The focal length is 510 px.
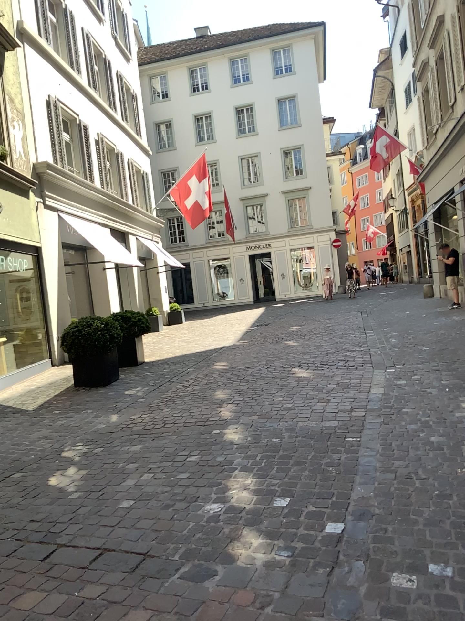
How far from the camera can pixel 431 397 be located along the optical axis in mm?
4688

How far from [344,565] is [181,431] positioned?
246cm

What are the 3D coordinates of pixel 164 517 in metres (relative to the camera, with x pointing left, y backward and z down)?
(0.39, -2.88, 1.17)

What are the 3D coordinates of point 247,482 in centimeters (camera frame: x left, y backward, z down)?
(-9, -323, 109)

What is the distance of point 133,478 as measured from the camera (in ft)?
11.7

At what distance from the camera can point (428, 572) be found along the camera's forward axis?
213 centimetres

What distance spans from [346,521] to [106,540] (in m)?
1.25

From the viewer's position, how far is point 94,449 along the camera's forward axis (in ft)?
14.4

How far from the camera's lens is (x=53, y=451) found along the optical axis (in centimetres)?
447

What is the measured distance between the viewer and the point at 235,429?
4410 mm

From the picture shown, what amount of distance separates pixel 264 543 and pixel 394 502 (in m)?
0.79

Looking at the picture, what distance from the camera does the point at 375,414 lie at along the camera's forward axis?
4371 millimetres

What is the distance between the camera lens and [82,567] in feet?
8.06

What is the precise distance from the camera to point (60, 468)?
3984 mm

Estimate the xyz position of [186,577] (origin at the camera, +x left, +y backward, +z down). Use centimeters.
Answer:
(21, -228, 119)
